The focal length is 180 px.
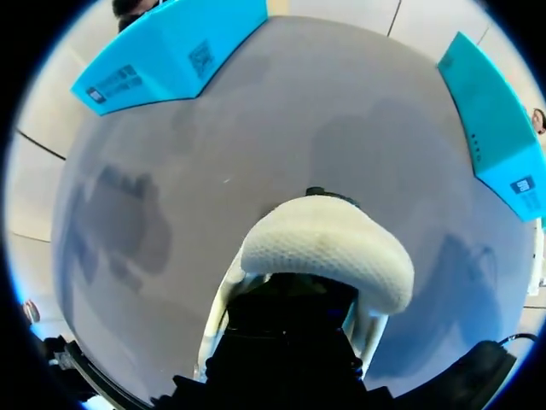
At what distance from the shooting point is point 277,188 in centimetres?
15.4

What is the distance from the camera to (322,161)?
157 mm

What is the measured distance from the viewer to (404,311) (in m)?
0.129

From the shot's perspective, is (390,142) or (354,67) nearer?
(390,142)

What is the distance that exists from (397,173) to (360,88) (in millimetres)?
120

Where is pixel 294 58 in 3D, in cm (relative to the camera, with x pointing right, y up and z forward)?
(1.4, 21.4, 18.8)

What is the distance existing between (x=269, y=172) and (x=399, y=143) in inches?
5.71

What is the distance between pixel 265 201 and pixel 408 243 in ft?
0.461

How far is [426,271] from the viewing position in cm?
13.4

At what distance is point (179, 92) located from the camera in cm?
17.0

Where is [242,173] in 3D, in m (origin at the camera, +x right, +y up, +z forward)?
(-0.038, 0.033, 0.158)

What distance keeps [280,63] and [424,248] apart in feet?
0.935

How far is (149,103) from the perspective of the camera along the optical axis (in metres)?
0.189

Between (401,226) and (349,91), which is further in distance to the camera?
(349,91)

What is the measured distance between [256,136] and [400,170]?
150mm

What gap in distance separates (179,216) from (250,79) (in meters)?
0.185

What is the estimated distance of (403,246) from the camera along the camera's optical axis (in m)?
0.141

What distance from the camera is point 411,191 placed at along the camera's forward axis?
0.490ft

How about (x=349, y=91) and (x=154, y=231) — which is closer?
(x=154, y=231)

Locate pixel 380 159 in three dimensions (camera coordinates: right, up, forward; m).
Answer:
(0.094, 0.050, 0.156)

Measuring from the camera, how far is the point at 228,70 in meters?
0.188
